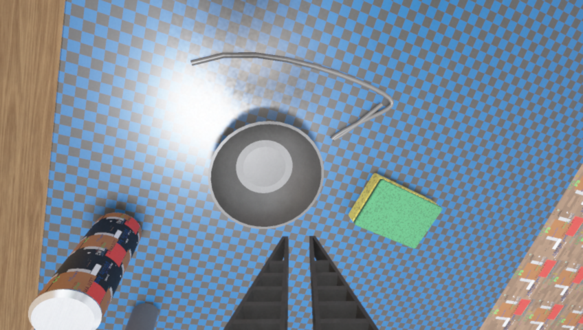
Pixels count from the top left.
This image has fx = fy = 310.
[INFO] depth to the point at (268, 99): 35.1 cm
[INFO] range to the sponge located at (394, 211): 40.5 cm
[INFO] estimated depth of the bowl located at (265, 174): 37.8 cm
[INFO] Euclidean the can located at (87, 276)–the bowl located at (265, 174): 20.1 cm
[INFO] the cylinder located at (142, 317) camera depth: 39.1 cm
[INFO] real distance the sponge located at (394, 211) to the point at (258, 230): 18.0 cm
